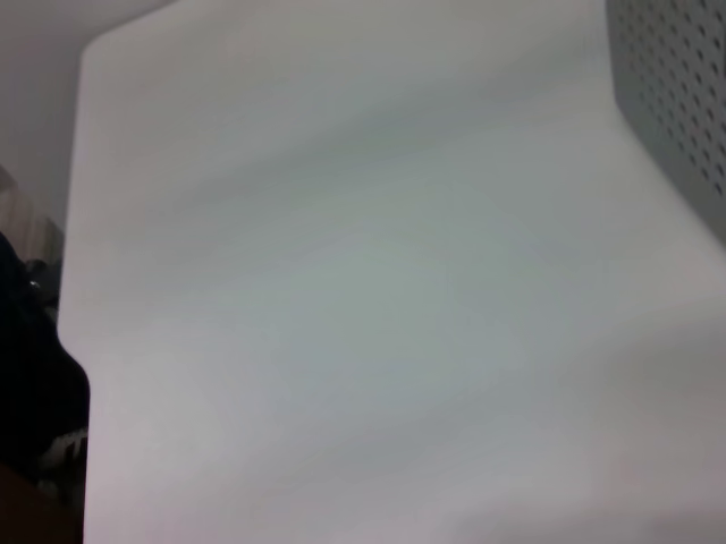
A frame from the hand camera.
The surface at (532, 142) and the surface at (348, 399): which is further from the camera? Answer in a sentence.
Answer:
The surface at (532, 142) is further.
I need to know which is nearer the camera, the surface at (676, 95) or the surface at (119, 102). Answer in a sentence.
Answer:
The closer one is the surface at (676, 95).
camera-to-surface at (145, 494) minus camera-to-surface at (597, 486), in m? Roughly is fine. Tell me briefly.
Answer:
Looks like 0.06 m.
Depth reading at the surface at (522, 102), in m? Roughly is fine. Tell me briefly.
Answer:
Depth: 0.42 m.
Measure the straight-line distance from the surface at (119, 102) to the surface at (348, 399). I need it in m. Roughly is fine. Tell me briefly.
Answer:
About 0.38 m apart.
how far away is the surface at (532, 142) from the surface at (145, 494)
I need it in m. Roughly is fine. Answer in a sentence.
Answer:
My estimate is 0.27 m.
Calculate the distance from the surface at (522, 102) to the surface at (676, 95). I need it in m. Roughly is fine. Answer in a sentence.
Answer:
I'd say 0.13 m.
